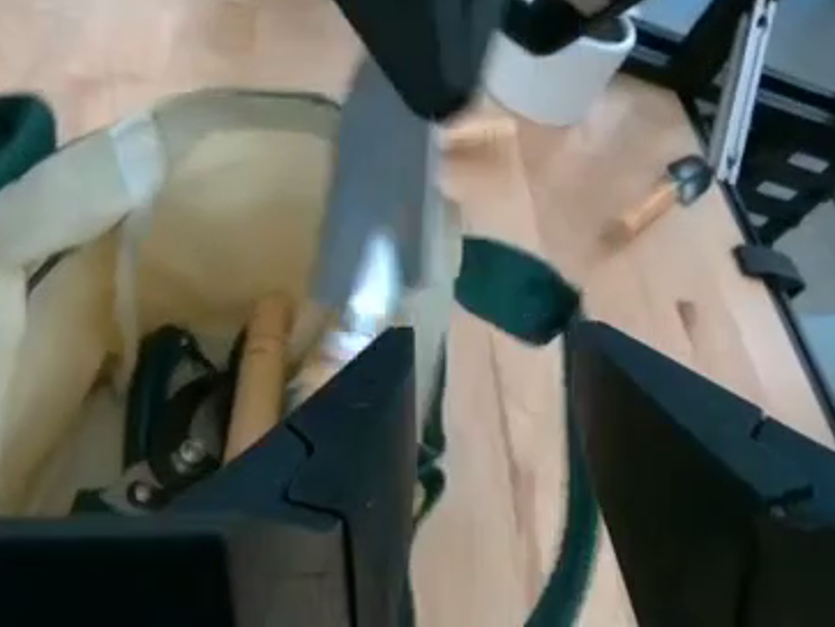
For the pale wooden handle at <651, 208>, what's the left/right correction for the gripper?
[A] left by 0.146 m [B] right by 0.146 m
B

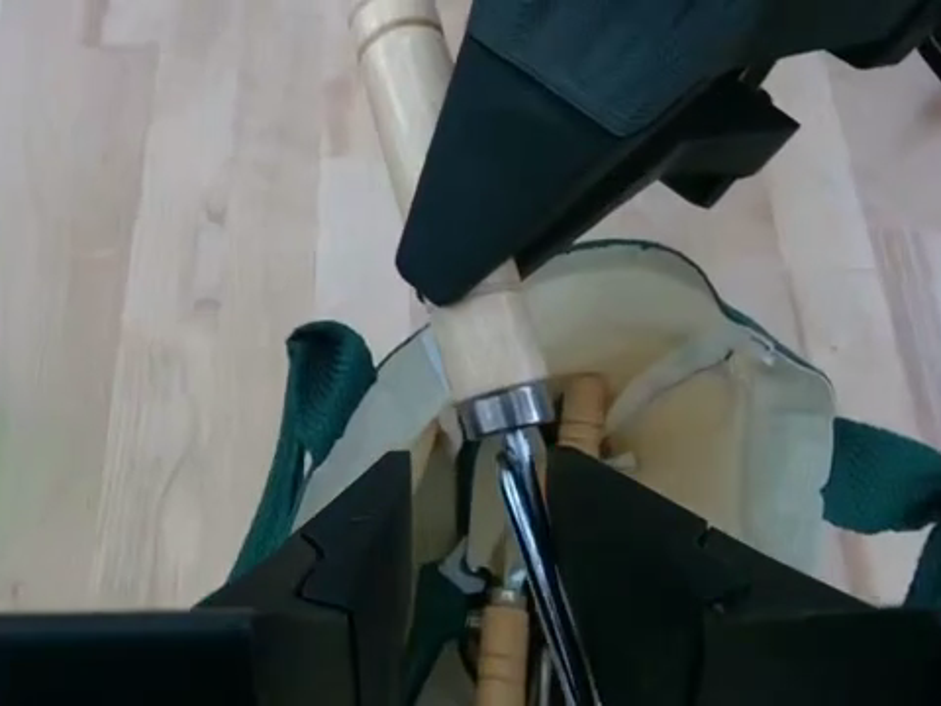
For the wooden handle at <502, 638>, what's the left/right correction for the gripper?
[A] right by 0.020 m [B] left by 0.020 m
A

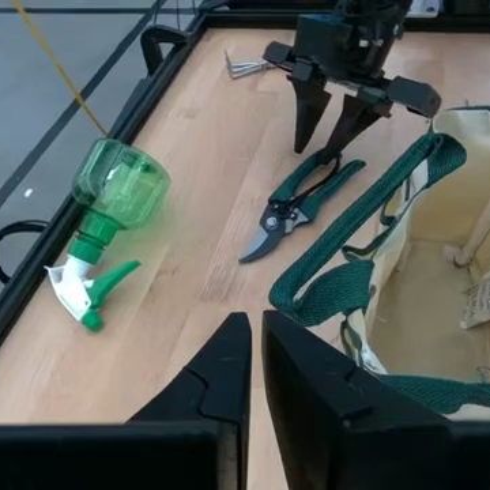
For the green spray bottle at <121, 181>, what's the left/right correction for the gripper?
[A] left by 0.094 m [B] right by 0.094 m
A

